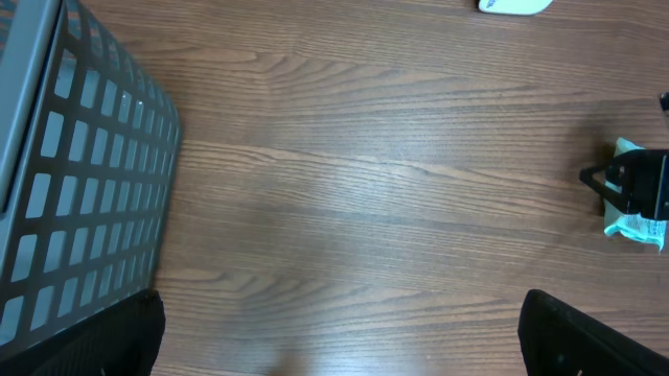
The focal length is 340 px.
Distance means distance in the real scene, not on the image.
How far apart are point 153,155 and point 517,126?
1.443 ft

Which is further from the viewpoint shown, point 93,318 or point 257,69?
point 257,69

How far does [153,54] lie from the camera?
43.7 cm

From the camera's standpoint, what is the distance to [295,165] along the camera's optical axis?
1.429 ft

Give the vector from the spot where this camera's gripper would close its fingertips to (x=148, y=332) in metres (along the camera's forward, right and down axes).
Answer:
(-0.007, -0.048, 0.004)

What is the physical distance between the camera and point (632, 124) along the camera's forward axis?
449 mm

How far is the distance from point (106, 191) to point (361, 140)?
283 mm

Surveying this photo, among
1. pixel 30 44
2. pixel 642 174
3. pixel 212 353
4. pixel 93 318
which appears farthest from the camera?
pixel 212 353

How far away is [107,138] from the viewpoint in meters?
0.251

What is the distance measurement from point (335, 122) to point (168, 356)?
0.363 m

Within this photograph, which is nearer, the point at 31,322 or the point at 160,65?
the point at 31,322

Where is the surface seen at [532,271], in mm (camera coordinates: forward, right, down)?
(437, 255, 106)

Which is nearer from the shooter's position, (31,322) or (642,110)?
(31,322)

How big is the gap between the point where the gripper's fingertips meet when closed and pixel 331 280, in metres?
0.345

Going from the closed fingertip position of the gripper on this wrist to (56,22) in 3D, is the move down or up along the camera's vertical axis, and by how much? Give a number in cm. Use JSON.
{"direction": "up", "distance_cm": 12.2}

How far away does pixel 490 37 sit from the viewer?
0.449 m

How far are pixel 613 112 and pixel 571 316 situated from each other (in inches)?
20.07

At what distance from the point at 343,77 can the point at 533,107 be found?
0.255 metres

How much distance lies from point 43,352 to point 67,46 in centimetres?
20.2

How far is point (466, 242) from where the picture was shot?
0.436m

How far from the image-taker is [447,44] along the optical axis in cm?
44.8

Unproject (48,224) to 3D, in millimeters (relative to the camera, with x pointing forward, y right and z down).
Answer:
(205, -176, 21)

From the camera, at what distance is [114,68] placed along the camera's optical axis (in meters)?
0.246

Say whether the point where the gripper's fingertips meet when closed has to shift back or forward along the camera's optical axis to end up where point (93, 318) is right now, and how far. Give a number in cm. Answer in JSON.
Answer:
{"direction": "back", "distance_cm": 2.1}

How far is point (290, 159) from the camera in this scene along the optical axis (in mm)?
436

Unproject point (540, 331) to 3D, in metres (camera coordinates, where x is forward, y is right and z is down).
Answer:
(0.079, 0.049, 0.034)

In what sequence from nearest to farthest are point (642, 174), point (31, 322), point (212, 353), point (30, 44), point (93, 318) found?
1. point (93, 318)
2. point (30, 44)
3. point (31, 322)
4. point (642, 174)
5. point (212, 353)
